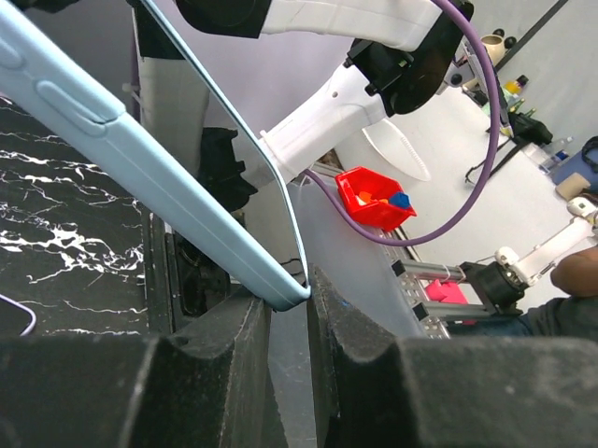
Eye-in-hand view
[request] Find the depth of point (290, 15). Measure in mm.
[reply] 255 mm
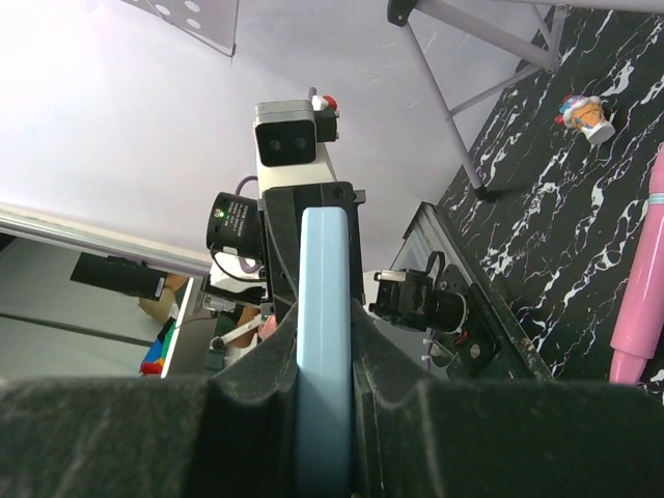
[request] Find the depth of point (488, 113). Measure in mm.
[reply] 721 mm
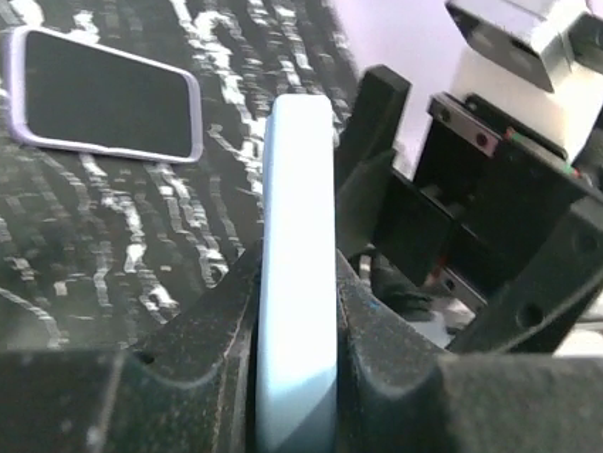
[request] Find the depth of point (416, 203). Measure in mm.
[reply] 261 mm
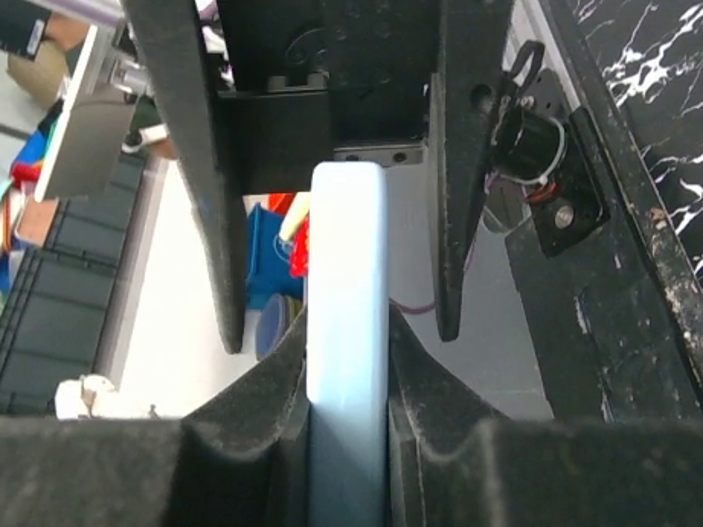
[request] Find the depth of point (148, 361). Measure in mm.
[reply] 2320 mm
